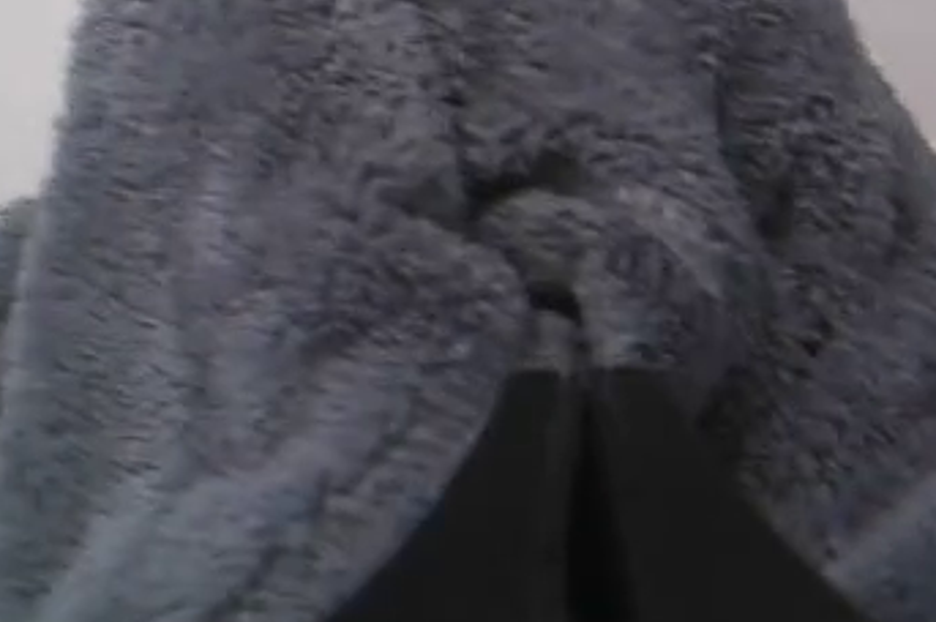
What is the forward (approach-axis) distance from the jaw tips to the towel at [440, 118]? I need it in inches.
about 2.9 in
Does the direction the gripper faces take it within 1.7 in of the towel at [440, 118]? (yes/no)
yes
